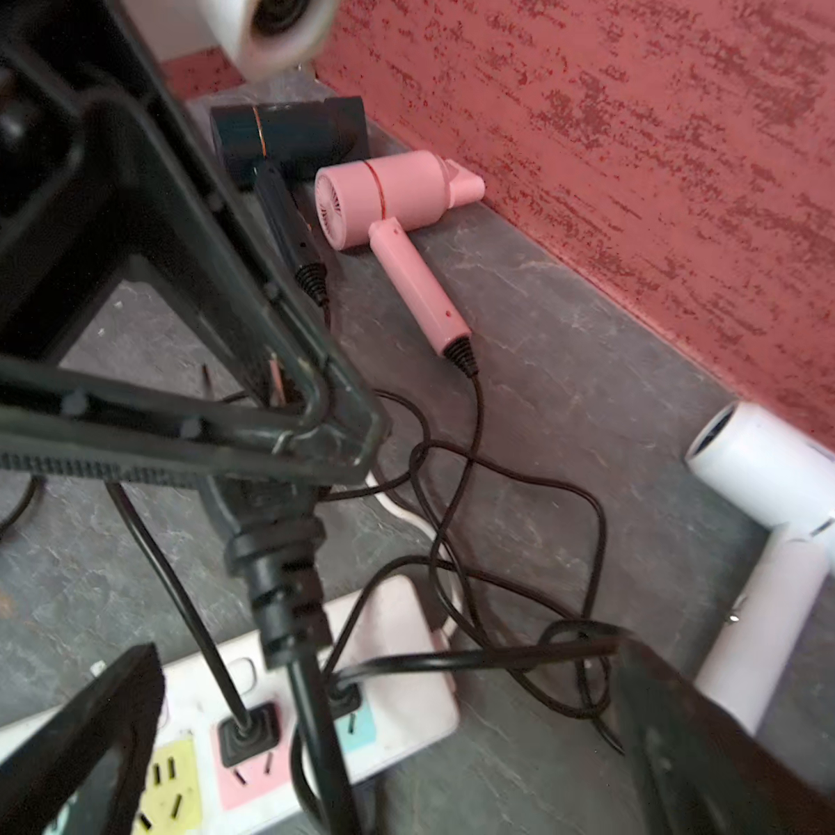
Question: Were the two exactly the same model, which would appear tinier in this gripper's view, the long white pastel-socketed power strip at (x=412, y=712) or the black moulded plug at (x=277, y=579)?
Answer: The long white pastel-socketed power strip

Question: Suppose a radar at the camera lens pinged once. Would the echo off the black moulded plug at (x=277, y=579) arrive after the echo off the long white pastel-socketed power strip at (x=412, y=712)?
Answer: No

Question: Would swinging the camera left bring the black moulded plug at (x=277, y=579) closer to the middle of the image?
Answer: Yes

Question: After the black moulded plug at (x=277, y=579) and the long white pastel-socketed power strip at (x=412, y=712) trade places, the black moulded plug at (x=277, y=579) ends up on which side of where it started in the image, right or left?
Answer: Right

